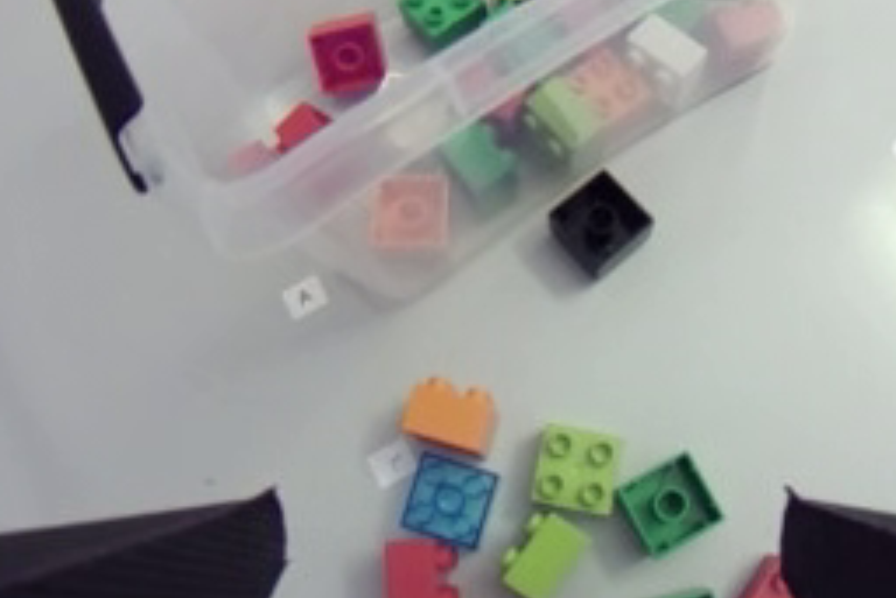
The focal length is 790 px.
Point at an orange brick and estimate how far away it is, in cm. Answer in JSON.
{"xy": [449, 417], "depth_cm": 29.8}
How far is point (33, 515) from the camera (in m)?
0.32
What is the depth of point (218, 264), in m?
0.35
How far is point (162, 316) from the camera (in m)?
0.35
